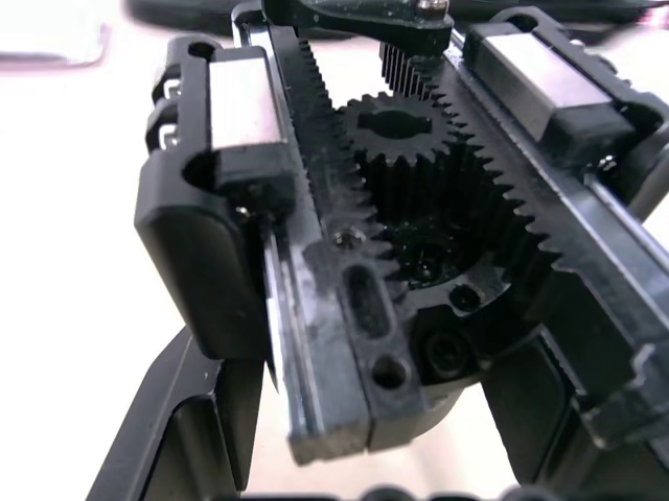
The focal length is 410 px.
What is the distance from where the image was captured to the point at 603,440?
0.052 meters

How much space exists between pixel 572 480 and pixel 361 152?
2.25 inches

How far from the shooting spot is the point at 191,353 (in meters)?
0.068

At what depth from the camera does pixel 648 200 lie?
0.197 feet

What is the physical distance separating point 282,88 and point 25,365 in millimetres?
148

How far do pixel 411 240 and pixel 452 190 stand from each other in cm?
1.0

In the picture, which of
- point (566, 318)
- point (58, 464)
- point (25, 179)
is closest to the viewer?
point (566, 318)

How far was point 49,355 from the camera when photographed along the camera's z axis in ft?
0.495

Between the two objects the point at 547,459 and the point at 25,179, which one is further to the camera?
the point at 25,179

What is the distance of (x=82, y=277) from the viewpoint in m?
0.182

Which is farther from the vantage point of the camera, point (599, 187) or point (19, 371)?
point (19, 371)

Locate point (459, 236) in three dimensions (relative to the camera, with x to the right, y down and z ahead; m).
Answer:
(0.020, -0.002, 0.066)

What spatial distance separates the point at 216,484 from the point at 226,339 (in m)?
0.024

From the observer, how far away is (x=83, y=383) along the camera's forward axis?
0.469 ft

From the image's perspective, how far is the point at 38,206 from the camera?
21.9cm

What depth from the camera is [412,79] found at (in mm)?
73

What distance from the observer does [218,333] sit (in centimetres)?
6.1

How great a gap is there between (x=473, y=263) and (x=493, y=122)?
0.071 ft

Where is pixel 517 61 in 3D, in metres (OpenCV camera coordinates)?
(0.027, -0.029, 0.062)

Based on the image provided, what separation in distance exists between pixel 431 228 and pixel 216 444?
1.87 inches

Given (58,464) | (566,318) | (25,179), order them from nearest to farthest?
1. (566,318)
2. (58,464)
3. (25,179)

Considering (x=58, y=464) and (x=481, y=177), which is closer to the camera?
(x=481, y=177)

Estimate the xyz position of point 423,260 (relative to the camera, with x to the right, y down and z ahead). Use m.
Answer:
(0.014, 0.001, 0.066)
